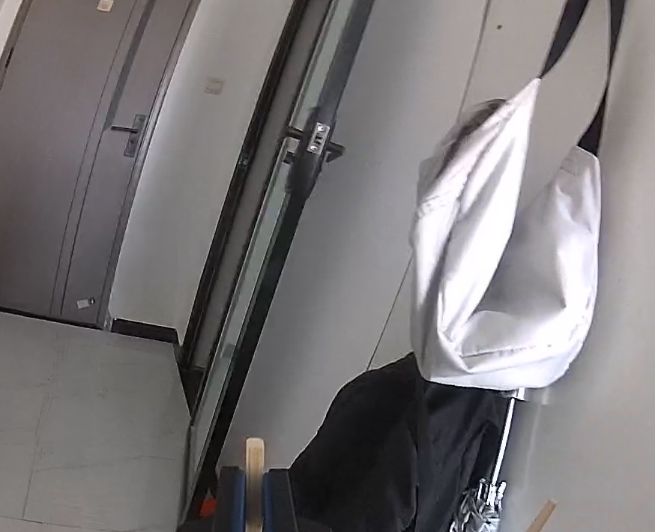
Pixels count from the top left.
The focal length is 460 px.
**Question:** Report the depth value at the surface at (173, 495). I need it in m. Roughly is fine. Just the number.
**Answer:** 1.1

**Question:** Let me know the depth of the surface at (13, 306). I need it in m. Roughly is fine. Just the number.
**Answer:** 1.9

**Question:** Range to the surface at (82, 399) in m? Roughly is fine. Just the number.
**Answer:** 1.4

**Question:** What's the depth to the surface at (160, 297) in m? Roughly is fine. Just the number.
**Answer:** 2.2

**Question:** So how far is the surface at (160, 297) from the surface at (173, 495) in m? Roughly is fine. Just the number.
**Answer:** 1.3

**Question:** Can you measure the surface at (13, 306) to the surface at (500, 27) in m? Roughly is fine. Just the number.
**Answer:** 2.3

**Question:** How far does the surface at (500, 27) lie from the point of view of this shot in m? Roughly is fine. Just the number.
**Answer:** 0.6

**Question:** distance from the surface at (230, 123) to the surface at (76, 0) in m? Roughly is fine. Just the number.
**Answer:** 1.0

